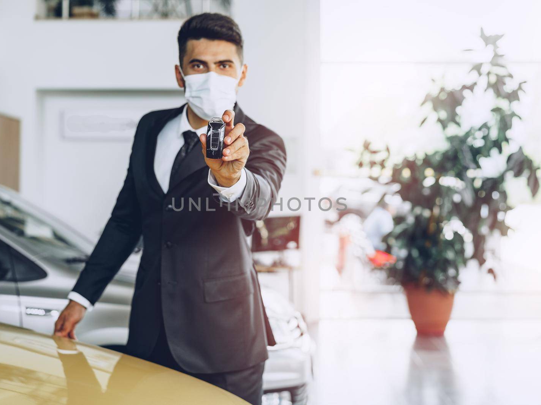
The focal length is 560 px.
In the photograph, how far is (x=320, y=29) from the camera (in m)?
5.17

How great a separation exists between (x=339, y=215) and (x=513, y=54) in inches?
85.2

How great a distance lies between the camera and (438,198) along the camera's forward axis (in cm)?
446

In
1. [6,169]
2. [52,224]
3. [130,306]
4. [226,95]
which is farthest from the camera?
[6,169]

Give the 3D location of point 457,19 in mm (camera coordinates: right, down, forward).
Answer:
(1602, -1573, 4884)

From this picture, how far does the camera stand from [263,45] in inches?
200

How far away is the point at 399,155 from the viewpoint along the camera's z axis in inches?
183

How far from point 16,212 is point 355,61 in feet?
11.9

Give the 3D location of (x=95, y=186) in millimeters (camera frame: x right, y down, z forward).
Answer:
(-1708, -156, 5479)

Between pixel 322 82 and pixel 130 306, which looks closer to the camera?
pixel 130 306

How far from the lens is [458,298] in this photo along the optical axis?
19.3ft

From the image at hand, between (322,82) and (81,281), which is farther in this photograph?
(322,82)

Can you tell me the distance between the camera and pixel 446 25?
493cm

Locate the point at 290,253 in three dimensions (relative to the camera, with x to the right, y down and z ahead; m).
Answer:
(0.17, 0.44, 4.91)

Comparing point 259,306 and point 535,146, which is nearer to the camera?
point 259,306

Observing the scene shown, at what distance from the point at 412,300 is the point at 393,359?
0.73 metres

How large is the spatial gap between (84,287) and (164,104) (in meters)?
4.05

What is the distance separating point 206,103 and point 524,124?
4705 mm

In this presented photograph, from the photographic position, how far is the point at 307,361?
2322 mm

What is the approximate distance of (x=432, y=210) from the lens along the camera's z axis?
4478 millimetres

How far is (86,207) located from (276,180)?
4489mm

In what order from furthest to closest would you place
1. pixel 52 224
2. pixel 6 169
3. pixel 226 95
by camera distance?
1. pixel 6 169
2. pixel 52 224
3. pixel 226 95

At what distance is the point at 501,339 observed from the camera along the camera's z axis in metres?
4.69
